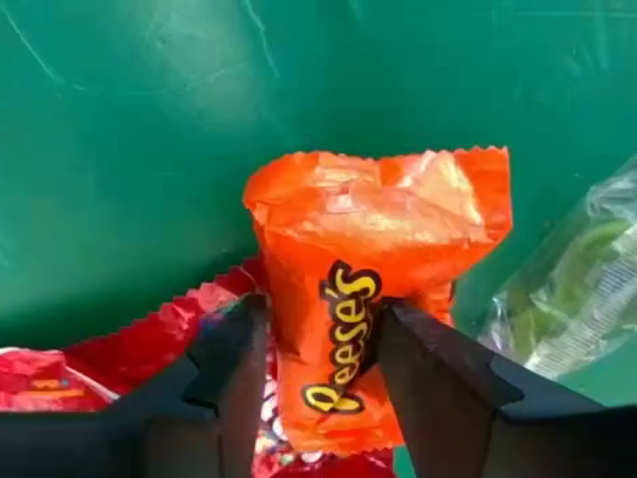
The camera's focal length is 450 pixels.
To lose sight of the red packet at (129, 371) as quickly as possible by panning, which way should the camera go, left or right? right
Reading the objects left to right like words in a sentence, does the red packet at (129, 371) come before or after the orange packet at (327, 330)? before
